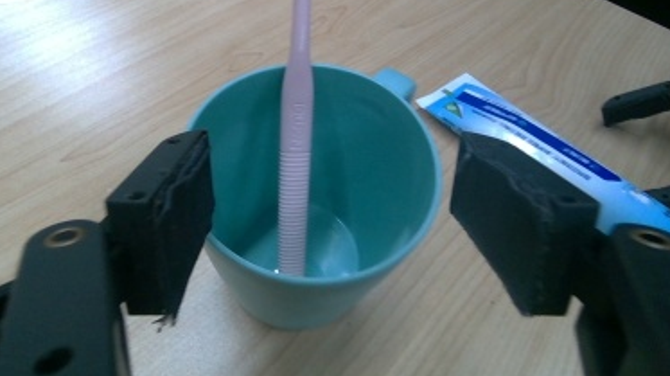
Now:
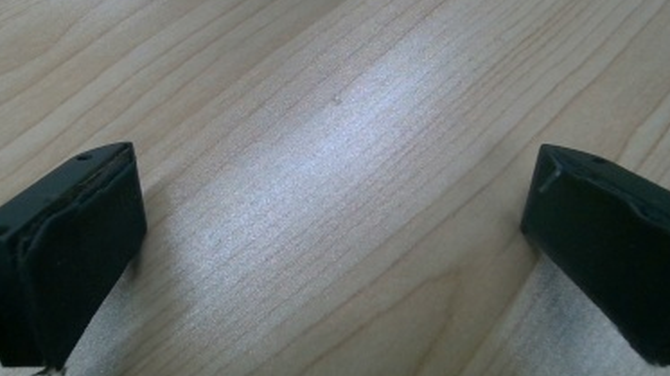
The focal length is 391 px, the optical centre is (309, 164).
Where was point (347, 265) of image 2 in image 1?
out of view
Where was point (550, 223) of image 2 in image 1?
on the gripper
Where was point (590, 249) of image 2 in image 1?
on the gripper
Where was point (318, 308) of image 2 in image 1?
out of view
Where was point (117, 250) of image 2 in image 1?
on the gripper
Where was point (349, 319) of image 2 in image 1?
out of view
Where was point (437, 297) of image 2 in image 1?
out of view
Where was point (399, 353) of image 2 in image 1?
out of view
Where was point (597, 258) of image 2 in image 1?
on the gripper
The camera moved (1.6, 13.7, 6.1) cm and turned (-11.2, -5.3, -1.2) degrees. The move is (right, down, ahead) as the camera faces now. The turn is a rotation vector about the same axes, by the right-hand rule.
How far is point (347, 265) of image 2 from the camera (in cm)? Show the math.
Match in image 1: out of view, so can't triangulate
Depth by eye ≈ 9.4 cm
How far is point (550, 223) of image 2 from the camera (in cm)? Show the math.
Match in image 1: it moves with the camera, so can't triangulate
Depth by eye ≈ 7.9 cm
